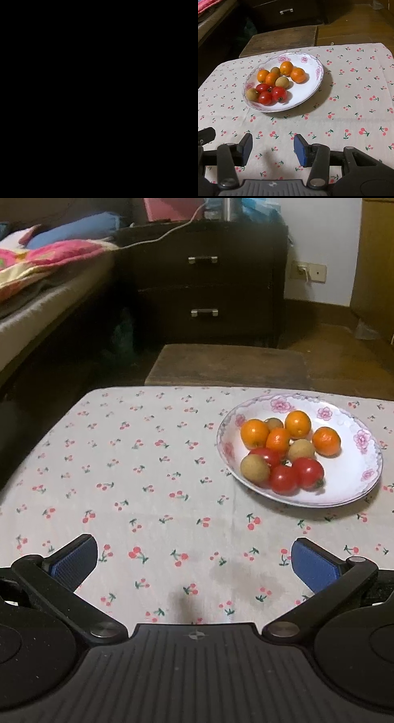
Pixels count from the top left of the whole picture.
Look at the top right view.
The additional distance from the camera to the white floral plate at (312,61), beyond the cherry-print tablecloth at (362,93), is 6.2 centimetres.
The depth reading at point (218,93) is 40.7 centimetres.
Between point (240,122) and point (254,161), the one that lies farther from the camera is point (240,122).
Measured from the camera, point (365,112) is 25.6 centimetres away.
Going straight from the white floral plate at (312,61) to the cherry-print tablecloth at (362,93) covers 13.5 centimetres.
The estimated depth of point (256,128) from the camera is 29.3 centimetres.
